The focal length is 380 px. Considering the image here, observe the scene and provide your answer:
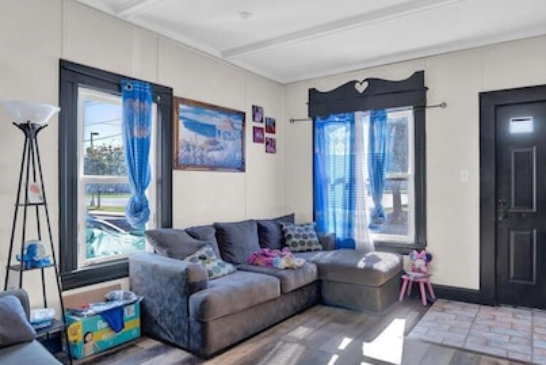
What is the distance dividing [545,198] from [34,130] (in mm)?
4307

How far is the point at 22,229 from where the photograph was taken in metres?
2.81

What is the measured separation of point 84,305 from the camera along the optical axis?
3.05 meters

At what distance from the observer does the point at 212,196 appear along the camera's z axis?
4.18 m

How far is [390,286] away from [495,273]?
1.07m

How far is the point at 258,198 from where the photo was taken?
15.8 feet

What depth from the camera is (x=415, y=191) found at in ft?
13.6

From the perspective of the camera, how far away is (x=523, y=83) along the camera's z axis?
3.52m

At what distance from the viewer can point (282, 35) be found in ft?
12.5

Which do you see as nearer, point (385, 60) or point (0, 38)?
point (0, 38)

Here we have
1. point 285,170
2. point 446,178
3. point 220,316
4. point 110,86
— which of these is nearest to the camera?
point 220,316

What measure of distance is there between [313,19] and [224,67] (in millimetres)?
1329

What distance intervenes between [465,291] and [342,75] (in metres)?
2.91

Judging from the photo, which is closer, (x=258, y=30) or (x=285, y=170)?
(x=258, y=30)

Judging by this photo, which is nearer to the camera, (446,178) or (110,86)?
(110,86)

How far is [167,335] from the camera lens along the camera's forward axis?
299 centimetres

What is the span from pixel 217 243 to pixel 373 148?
207 cm

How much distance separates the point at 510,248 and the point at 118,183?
150 inches

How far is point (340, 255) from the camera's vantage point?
13.0 ft

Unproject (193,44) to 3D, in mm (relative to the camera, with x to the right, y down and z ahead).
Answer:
(-791, -1404, 3967)

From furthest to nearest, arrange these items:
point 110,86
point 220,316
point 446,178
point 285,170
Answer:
point 285,170 > point 446,178 > point 110,86 > point 220,316

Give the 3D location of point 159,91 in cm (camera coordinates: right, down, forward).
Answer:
(-105, -85, 369)

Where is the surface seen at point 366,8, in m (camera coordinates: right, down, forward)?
(0.81, -1.48, 3.18)
